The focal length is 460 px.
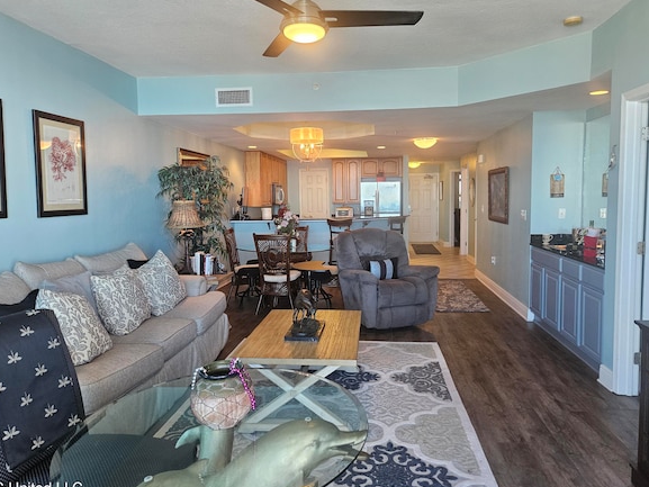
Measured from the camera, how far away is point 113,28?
328 centimetres

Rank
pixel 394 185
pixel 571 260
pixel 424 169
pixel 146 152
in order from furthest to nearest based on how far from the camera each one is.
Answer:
pixel 424 169 > pixel 394 185 > pixel 146 152 > pixel 571 260

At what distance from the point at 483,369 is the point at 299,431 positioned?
2548 millimetres

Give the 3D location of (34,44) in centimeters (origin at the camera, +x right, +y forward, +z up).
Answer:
(-205, 327, 141)

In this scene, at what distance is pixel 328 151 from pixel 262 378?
6741 mm

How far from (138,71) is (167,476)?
412 cm

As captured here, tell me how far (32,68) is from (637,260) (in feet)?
14.2

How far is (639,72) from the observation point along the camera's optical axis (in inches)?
112

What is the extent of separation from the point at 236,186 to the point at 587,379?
597 centimetres

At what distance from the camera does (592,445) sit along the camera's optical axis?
248 cm

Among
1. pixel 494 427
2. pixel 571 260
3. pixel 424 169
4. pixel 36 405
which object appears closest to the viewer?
pixel 36 405

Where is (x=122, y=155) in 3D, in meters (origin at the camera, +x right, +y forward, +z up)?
(-1.94, 4.42, 0.84)

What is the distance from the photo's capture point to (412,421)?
2759 mm

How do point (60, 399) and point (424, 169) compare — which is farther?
point (424, 169)

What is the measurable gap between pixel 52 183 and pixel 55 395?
88.9 inches

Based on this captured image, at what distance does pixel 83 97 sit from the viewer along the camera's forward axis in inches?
151

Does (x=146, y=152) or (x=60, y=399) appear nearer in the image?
(x=60, y=399)

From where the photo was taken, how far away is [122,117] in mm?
4409

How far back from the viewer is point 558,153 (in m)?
4.84

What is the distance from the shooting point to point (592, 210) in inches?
187

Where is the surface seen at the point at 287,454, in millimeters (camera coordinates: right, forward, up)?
(-108, 1347, -620)

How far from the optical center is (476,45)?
369 centimetres
